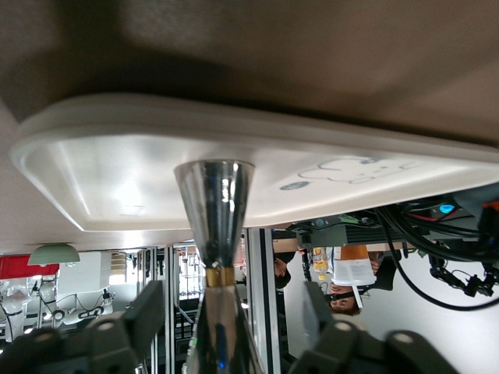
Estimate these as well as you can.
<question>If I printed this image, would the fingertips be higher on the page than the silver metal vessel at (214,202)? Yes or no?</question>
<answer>no</answer>
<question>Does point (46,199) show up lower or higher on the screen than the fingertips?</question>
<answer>higher</answer>
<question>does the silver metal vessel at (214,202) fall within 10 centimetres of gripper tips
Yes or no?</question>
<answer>yes</answer>
